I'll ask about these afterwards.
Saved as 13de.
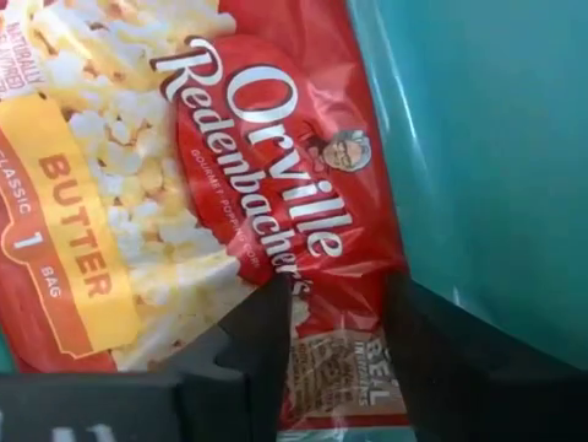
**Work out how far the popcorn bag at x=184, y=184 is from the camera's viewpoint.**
about 9.9 centimetres

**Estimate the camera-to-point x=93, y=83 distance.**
about 9.7 centimetres

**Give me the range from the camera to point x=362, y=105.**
about 9.7 centimetres

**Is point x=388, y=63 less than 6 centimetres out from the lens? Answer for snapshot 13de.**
no

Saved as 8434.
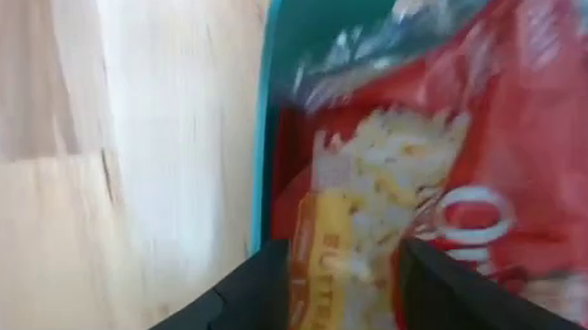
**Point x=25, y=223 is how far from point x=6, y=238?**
about 0.7 centimetres

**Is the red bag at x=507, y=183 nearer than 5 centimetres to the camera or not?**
no

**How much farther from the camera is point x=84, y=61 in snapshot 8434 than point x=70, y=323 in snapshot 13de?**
6.2 centimetres

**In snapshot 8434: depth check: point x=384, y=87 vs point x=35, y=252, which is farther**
point x=35, y=252

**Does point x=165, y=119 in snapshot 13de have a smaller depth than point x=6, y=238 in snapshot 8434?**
yes

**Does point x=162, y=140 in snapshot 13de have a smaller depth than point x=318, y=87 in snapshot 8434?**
yes

